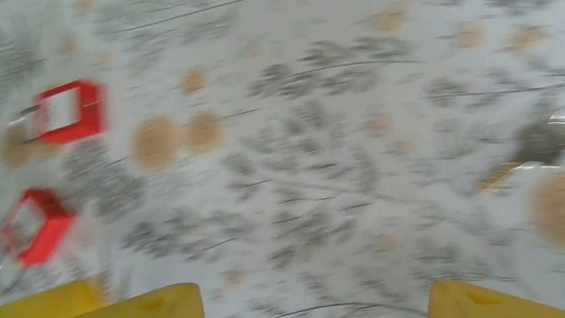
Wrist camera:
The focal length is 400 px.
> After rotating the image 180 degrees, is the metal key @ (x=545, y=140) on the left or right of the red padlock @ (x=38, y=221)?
left
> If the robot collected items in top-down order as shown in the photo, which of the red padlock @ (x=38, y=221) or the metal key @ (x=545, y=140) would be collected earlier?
the metal key
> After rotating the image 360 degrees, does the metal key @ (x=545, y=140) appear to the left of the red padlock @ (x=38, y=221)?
no
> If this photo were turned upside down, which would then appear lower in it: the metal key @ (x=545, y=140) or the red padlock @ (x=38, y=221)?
the metal key
